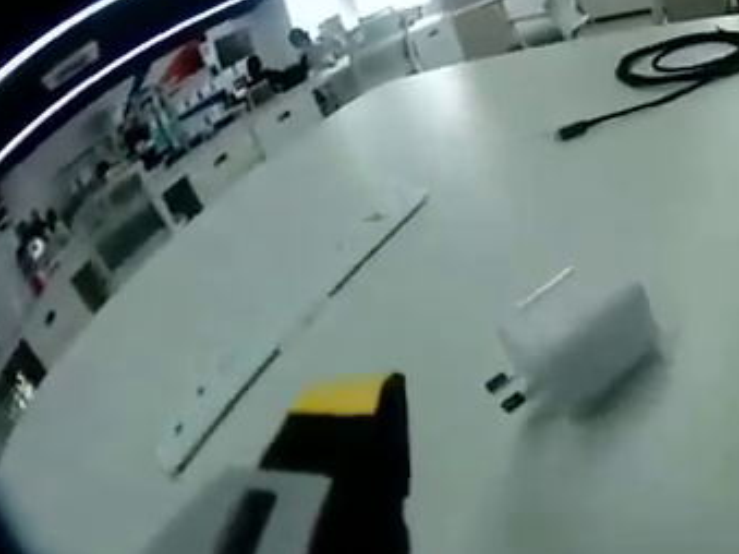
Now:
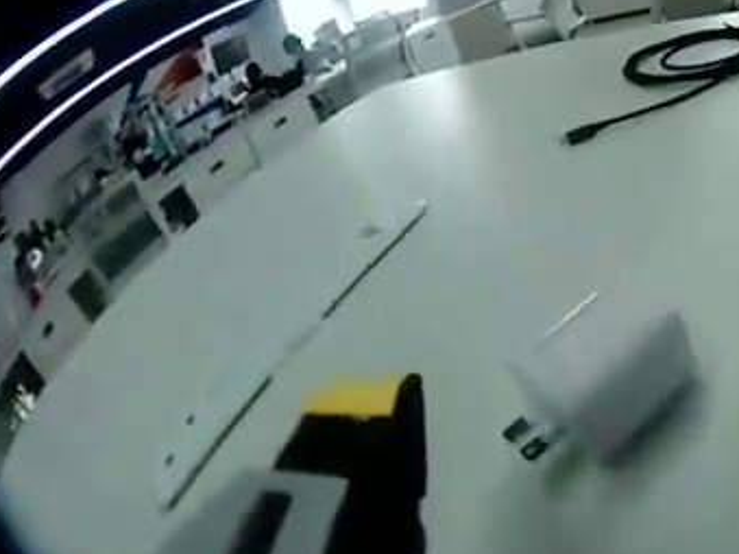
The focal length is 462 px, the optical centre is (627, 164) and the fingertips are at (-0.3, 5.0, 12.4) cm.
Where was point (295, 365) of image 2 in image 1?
[301, 341]
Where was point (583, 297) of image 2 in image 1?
[560, 271]
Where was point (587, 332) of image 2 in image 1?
[562, 300]
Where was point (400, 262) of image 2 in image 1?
[402, 246]
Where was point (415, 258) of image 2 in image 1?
[417, 242]
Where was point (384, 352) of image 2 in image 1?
[384, 331]
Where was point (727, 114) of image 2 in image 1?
[713, 113]
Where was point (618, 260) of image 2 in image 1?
[600, 245]
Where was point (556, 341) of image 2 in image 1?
[535, 307]
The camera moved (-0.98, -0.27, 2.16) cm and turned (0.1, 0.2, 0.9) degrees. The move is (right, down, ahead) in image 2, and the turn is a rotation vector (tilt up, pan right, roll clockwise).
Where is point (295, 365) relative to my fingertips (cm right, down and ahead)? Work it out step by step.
Match in image 1: (301, 341)
Lens distortion: too large to triangulate
Depth by eye ≈ 19.2 cm
Right of the camera ≈ -18.8 cm
Down from the camera ≈ 11.4 cm
From the fingertips = (right, down, depth) - fingertips = (-18.8, 11.4, 19.2) - (-0.3, 5.0, 12.4) = (-18.5, 6.4, 6.8) cm
If I closed now, would that point be between the fingertips? no
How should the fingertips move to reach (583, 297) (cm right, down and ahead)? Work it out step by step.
Match in image 1: (560, 271)
Lens distortion: too large to triangulate
Depth by eye ≈ 20.0 cm
Right of the camera ≈ -2.0 cm
Down from the camera ≈ 6.0 cm
From the fingertips = (right, down, depth) - fingertips = (-2.0, 6.0, 20.0) - (-0.3, 5.0, 12.4) = (-1.7, 1.0, 7.6) cm
If I closed now, would that point be between the fingertips? no
